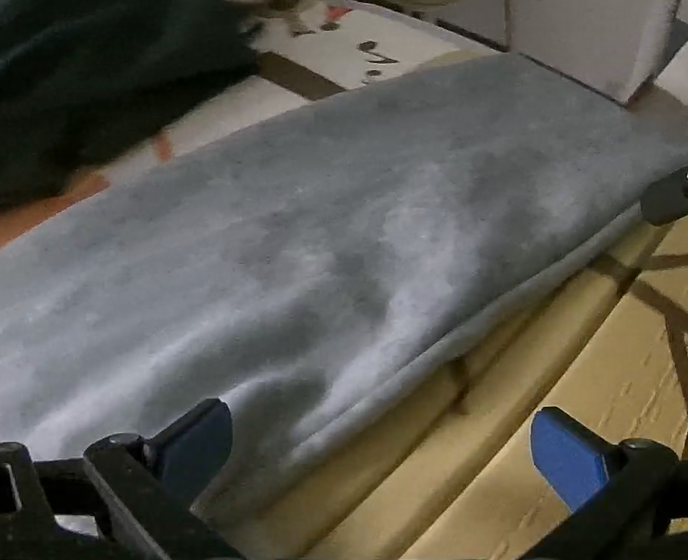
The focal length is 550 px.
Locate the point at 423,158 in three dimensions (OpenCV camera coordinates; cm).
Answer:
(4.1, -6.3, 27.9)

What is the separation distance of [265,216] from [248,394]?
0.097 m

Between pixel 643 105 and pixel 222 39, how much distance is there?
1.540 metres

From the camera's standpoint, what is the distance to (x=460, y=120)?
11.71 inches

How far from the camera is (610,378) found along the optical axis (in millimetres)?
207

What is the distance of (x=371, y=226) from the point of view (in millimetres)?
255

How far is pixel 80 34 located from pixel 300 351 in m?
0.246

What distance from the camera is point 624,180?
0.256 metres

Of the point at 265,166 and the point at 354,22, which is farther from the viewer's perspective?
the point at 354,22

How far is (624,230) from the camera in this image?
245mm

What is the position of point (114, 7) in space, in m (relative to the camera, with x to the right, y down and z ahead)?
(-0.154, -0.176, 0.304)

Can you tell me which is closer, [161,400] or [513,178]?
[161,400]

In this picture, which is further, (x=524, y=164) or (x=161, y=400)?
(x=524, y=164)

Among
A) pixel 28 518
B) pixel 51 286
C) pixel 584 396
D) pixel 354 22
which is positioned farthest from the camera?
pixel 354 22

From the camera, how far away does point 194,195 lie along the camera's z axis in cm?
27.8

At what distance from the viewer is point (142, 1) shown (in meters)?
0.314

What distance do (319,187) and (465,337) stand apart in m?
0.112

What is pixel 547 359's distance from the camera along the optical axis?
215 mm

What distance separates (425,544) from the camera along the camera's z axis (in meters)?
0.177

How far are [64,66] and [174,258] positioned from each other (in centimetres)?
15.4

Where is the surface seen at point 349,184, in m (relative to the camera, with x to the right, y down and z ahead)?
(0.002, -0.048, 0.273)

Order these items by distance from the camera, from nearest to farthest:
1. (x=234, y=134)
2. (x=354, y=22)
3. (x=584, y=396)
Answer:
1. (x=584, y=396)
2. (x=234, y=134)
3. (x=354, y=22)

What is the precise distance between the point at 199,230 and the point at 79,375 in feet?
0.300
